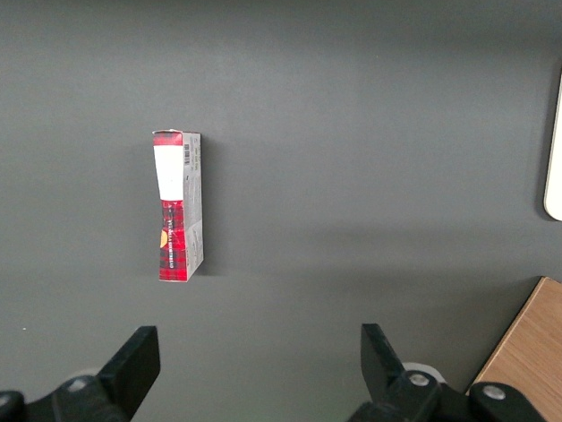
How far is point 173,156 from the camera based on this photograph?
0.439 m

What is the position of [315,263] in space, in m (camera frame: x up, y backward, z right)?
(-0.087, -0.569, 0.057)

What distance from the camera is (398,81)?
0.508 meters

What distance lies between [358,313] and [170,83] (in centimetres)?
47.5

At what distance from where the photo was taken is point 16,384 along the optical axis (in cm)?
64.9

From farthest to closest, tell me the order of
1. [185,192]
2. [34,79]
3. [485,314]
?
[485,314] → [34,79] → [185,192]

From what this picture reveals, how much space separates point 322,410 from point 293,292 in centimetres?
24.1

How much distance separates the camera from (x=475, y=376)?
647 millimetres

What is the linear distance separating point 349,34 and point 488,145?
0.879 ft

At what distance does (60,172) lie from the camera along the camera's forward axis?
0.536 metres

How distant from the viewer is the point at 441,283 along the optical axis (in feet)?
1.883

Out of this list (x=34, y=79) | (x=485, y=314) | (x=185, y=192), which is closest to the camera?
(x=185, y=192)

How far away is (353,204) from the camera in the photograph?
0.548 metres

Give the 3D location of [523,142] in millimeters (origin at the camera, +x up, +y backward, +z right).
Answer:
(104, -526, 369)

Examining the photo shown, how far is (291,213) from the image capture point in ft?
1.812

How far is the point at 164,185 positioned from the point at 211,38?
22.3 cm

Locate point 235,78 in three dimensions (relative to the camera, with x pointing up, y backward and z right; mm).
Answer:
(193, -509, -66)

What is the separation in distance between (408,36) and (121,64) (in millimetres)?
416

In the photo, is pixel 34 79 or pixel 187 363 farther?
pixel 187 363

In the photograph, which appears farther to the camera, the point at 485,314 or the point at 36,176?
the point at 485,314

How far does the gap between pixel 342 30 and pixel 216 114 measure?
217 mm

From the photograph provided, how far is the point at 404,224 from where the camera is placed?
55.4 cm

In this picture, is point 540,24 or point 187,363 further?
point 187,363
